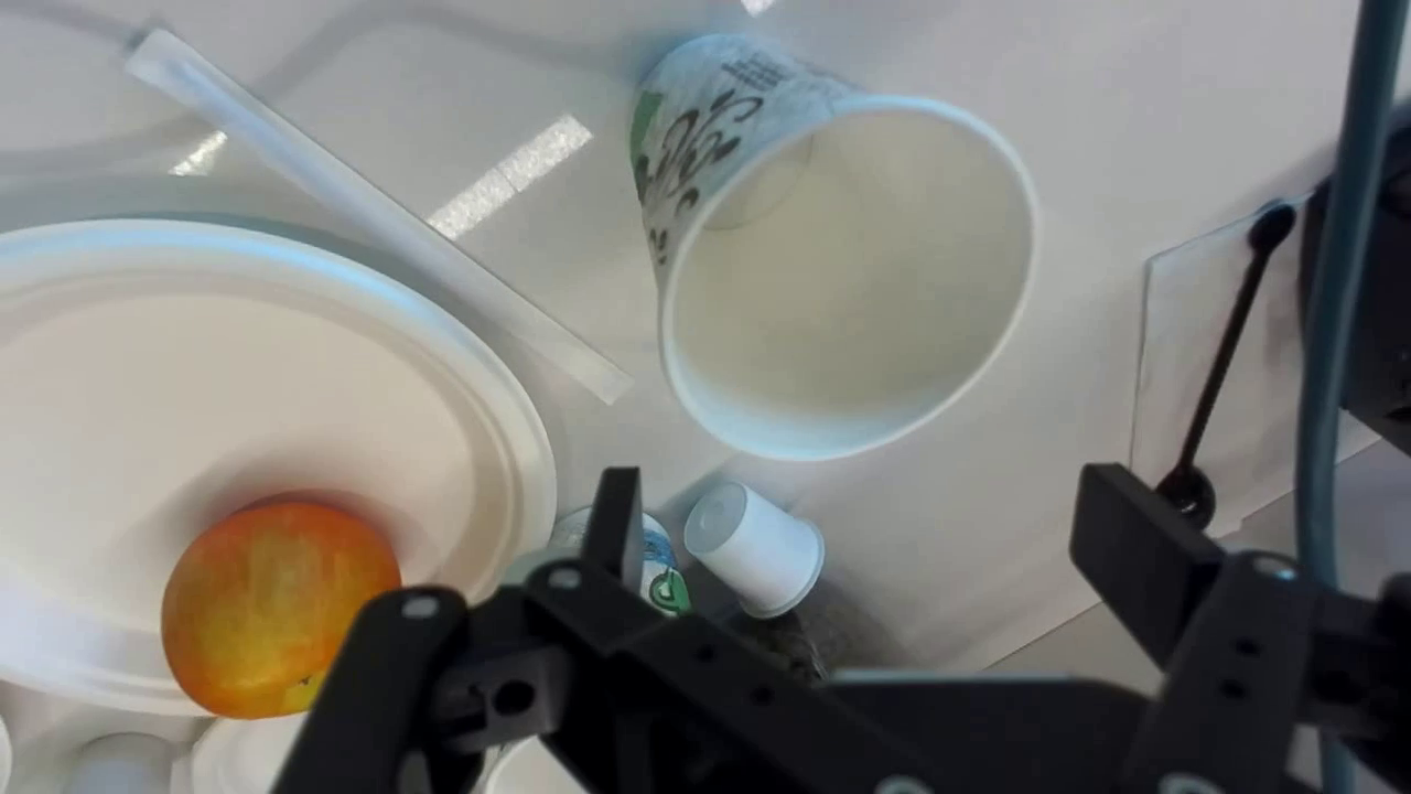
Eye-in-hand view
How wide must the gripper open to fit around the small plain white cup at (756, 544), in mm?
That'd be about 42 millimeters.
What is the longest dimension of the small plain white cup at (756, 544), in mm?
Best guess, 62 millimeters.
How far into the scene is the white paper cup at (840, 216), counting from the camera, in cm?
Approximately 26.3 centimeters.
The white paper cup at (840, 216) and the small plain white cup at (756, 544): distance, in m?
I get 0.149 meters.
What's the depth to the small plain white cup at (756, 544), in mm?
The camera is 347 millimeters from the small plain white cup at (756, 544).
